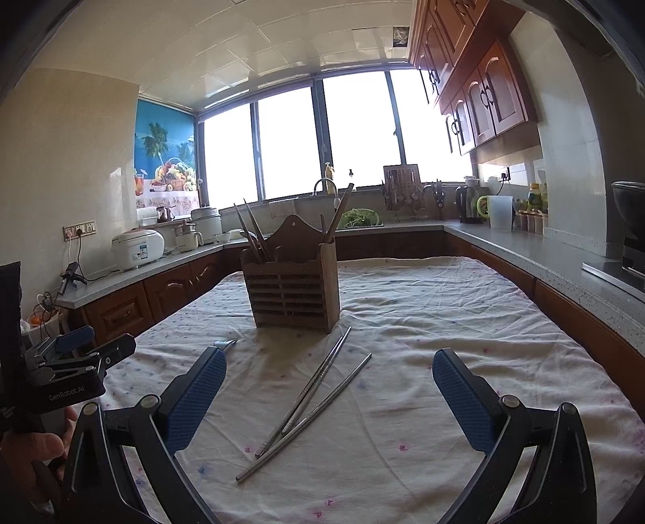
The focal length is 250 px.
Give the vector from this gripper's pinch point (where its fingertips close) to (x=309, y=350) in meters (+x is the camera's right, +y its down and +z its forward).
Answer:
(-0.027, 0.066, 0.205)

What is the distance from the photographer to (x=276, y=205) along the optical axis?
1996mm

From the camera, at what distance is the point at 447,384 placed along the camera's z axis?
0.290 ft

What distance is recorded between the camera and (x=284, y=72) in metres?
1.69

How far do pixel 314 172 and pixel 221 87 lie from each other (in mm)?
1317

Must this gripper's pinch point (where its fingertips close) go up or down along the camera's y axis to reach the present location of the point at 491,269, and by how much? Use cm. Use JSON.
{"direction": "up", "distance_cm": 5.4}

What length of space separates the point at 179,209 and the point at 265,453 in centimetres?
234.1

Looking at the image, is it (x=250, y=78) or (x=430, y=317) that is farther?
(x=250, y=78)

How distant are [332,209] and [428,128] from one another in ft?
3.71

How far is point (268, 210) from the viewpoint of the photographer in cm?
203.6

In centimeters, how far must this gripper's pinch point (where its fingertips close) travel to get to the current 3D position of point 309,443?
12.1

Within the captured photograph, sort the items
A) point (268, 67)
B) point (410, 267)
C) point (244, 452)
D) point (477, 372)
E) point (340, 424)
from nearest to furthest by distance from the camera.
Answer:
point (244, 452) → point (340, 424) → point (477, 372) → point (410, 267) → point (268, 67)

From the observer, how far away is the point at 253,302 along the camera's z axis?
1.363 ft

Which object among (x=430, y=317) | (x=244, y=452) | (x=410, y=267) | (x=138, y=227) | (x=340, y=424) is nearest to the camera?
(x=244, y=452)

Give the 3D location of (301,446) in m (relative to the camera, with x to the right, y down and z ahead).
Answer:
(-0.023, 0.146, 0.178)

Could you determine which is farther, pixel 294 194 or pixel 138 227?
pixel 294 194

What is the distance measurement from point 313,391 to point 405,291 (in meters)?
0.33

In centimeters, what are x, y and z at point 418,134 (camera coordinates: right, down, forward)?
(77.9, -121.8, 177.6)

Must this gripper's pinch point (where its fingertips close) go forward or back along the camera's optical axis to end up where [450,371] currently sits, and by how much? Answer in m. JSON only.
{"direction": "back", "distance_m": 0.042}

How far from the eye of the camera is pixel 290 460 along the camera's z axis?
162mm

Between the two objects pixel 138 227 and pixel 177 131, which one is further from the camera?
pixel 177 131

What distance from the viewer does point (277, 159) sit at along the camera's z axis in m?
2.11

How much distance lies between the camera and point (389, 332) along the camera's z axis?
0.36 m

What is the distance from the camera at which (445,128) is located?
5.186 ft

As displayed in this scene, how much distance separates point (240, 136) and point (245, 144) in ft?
0.43

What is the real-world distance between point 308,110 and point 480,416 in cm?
244.1

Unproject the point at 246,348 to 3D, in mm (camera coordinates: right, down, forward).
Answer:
(-124, 110, 353)
